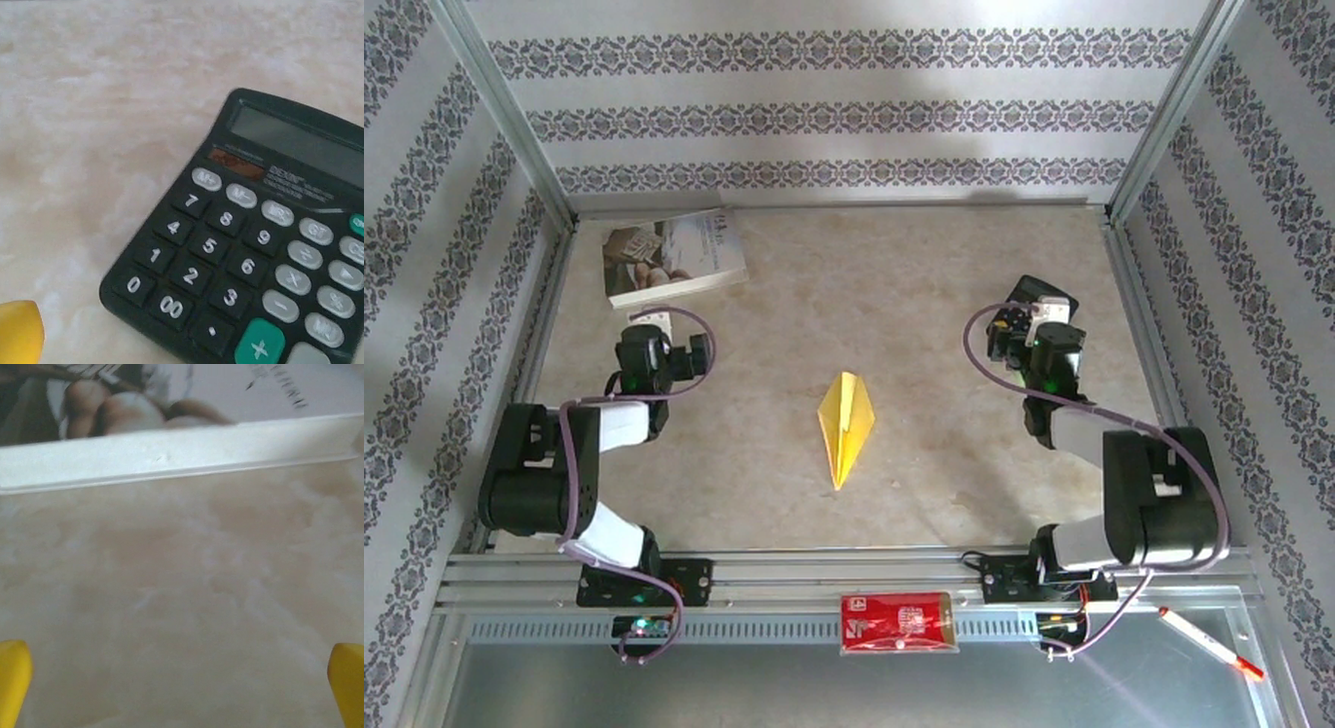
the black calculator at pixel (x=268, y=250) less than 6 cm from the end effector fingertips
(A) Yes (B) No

(B) No

